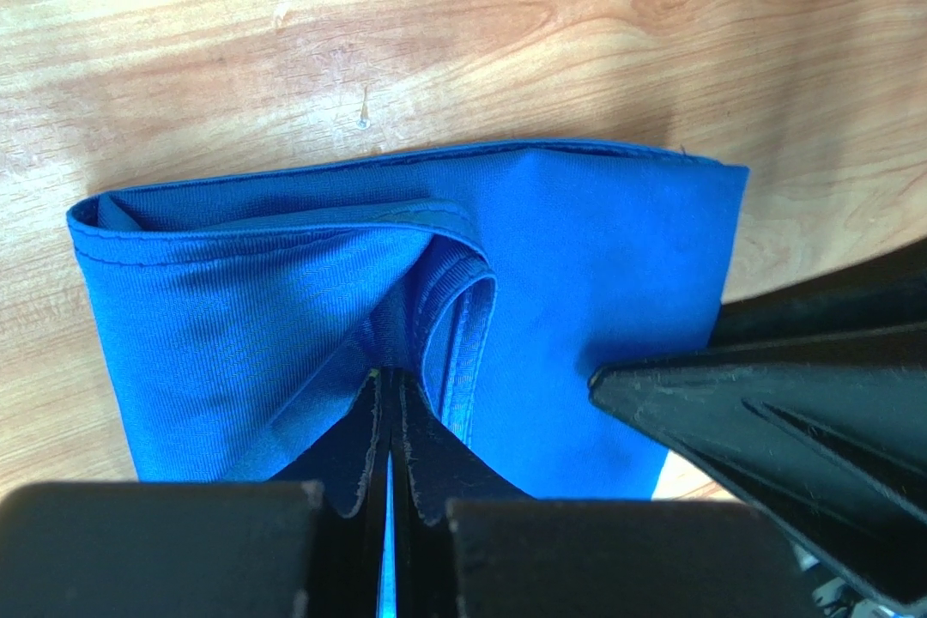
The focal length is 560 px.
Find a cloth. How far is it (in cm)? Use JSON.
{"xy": [262, 297], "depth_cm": 11.6}
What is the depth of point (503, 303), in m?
0.15
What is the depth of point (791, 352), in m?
0.12
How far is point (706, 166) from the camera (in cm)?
14.2
